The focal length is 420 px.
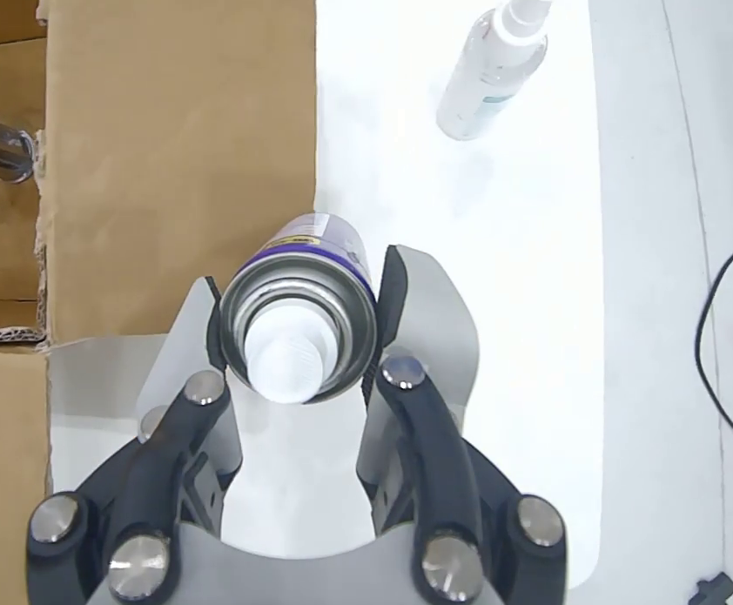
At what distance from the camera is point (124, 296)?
0.175 meters

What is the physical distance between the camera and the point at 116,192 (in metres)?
0.166

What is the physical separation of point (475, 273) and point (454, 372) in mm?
220

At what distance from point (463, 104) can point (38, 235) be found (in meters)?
0.234

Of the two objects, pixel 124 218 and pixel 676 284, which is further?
pixel 676 284

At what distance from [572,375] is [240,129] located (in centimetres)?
27.2

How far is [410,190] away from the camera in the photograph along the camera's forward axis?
304 millimetres

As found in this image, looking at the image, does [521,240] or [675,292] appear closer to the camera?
[521,240]

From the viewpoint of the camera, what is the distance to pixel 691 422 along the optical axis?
87.3cm

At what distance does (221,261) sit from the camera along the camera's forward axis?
201 mm

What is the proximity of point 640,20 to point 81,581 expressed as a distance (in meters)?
1.124

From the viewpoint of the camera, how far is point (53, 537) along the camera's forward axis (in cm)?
6.6

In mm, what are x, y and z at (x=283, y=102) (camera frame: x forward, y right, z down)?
(207, -44, -102)

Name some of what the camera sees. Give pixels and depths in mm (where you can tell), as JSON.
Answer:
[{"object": "purple-labelled spray can", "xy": [312, 259], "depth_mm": 100}, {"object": "clear spray bottle", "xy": [491, 62]}]

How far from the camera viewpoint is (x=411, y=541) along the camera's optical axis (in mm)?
67

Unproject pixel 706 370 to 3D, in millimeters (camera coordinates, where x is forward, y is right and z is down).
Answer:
(866, 641, 132)

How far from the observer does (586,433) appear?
319mm

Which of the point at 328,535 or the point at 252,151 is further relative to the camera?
the point at 328,535
